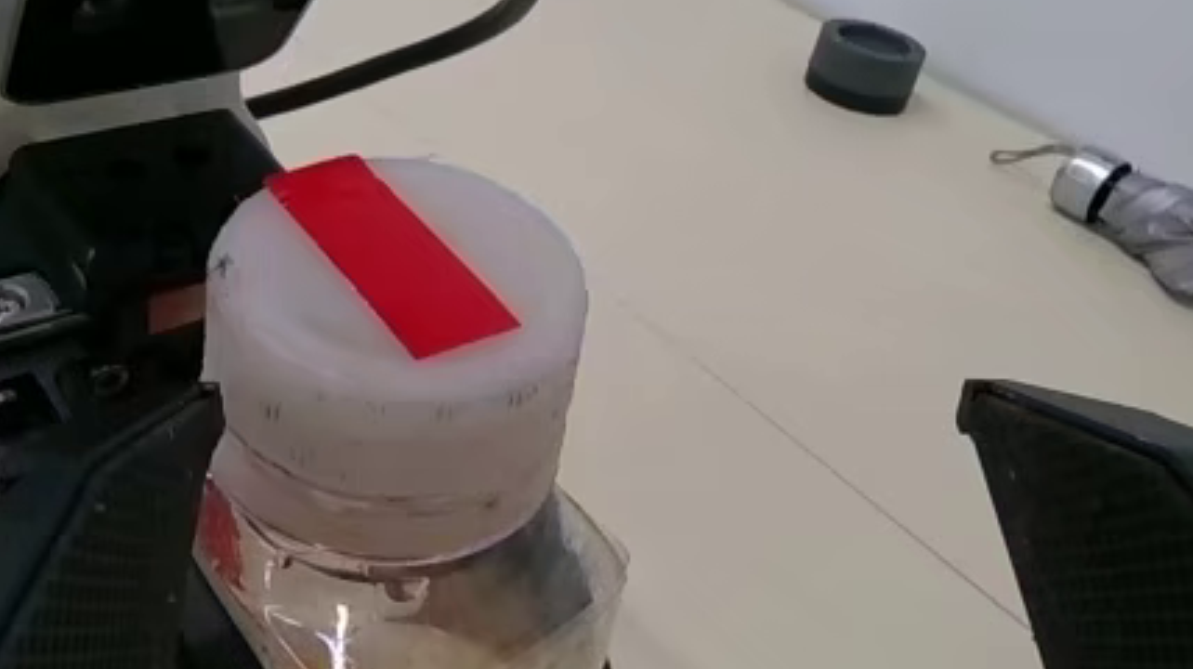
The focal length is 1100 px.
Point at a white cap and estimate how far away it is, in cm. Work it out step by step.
Location: (369, 450)
Endpoints: (207, 359), (575, 359)
Size in pixels = 575 - 207 = 368 px
Actual size ≈ 4.0 cm
Depth = focal length × actual size / size in pixels = 1100 × 4.0 / 368 = 12.0 cm
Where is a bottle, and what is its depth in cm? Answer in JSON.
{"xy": [394, 547], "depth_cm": 12.2}
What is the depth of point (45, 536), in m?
0.069
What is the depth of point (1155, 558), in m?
0.075
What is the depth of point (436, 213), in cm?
12.9
